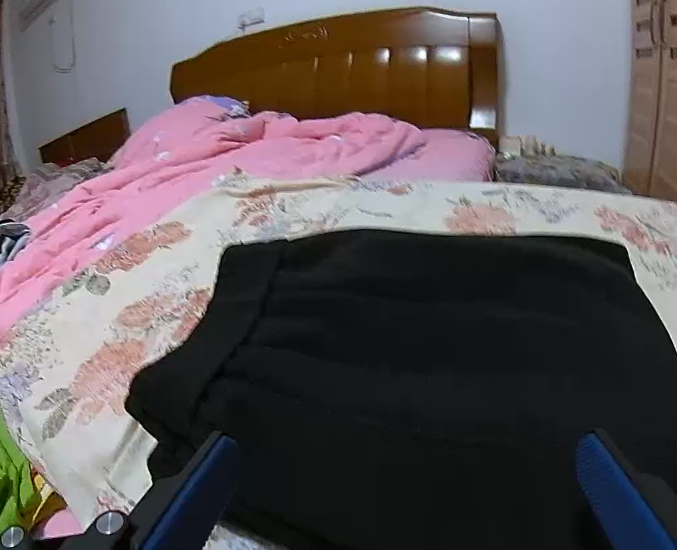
In this image, is the black pants near x=437, y=376 over 0.4 m away from the camera? Yes or no?
No.
In this image, is pixel x=630, y=42 over 0.7 m away from the camera? Yes or no?
Yes.
In this image, is pixel x=439, y=34 over 1.2 m away from the camera? Yes or no?
Yes.
In this image, is the wooden headboard near x=344, y=70 over 1.2 m away from the camera? Yes or no?
Yes.
In this image, is pixel x=501, y=0 over 0.67 m away from the camera? Yes or no?
Yes.
